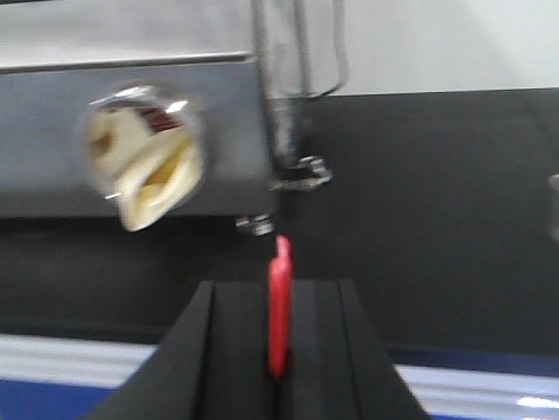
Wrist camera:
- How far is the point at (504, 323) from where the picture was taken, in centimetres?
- 56.4 cm.
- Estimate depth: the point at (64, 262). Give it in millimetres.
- 741 mm.
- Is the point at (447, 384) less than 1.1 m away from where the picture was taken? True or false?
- True.
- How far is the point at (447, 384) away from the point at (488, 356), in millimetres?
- 58 mm.
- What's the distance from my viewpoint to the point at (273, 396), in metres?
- 0.090 m.
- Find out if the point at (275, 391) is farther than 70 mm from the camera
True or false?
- True.
